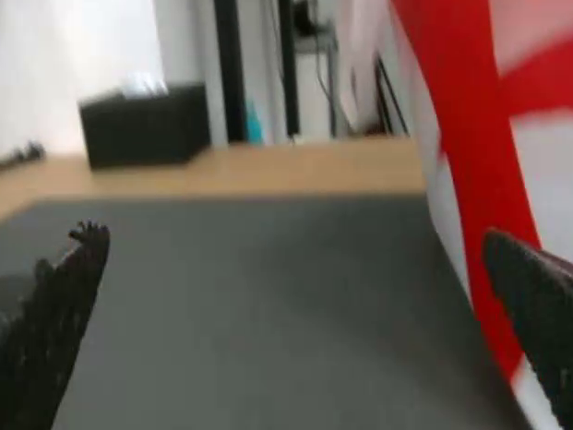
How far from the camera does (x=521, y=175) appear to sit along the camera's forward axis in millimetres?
221

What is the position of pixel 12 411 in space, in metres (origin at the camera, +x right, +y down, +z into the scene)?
(-0.049, 0.026, 0.076)

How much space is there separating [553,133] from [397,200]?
13.41 inches

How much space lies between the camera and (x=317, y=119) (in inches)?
76.51

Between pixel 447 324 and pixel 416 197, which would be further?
pixel 416 197

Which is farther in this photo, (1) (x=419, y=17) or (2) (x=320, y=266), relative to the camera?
(2) (x=320, y=266)

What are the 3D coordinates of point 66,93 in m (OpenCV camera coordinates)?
(-0.473, -0.197, 0.944)

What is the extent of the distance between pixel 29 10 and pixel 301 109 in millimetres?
1154

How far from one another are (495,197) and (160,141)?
635mm

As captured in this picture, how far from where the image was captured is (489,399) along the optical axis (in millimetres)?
279

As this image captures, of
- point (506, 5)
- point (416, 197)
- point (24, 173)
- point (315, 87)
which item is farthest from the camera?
point (315, 87)

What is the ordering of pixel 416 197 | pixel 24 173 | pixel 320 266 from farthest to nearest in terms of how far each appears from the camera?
pixel 24 173, pixel 416 197, pixel 320 266

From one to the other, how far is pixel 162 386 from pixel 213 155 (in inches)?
21.21

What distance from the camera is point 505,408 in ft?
0.890

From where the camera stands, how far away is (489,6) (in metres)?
0.216

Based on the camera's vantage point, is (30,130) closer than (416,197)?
No

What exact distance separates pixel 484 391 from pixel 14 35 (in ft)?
3.409

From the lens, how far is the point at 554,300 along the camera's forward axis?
0.326 ft

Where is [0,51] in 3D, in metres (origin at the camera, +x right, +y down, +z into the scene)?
(-0.632, -0.272, 0.960)

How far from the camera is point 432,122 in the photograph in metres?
0.273

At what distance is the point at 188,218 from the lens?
56.6 cm

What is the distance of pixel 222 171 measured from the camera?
72.4 centimetres

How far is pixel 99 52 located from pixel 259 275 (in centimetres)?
66.3
